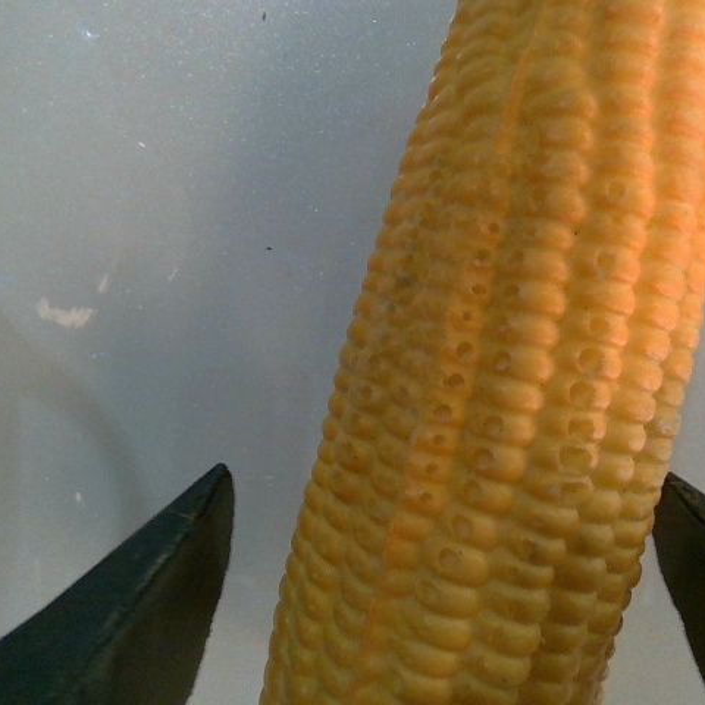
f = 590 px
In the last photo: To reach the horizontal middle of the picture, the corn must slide left.
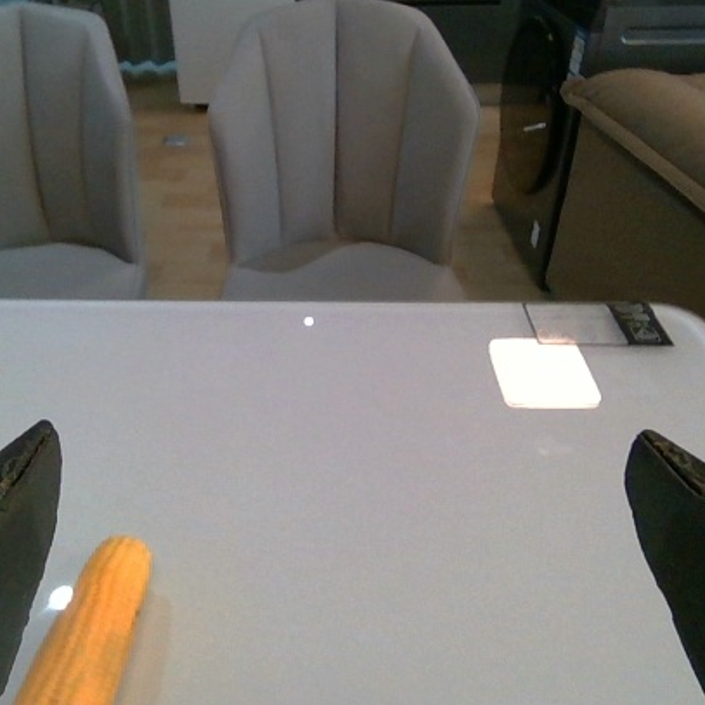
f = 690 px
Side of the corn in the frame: left.
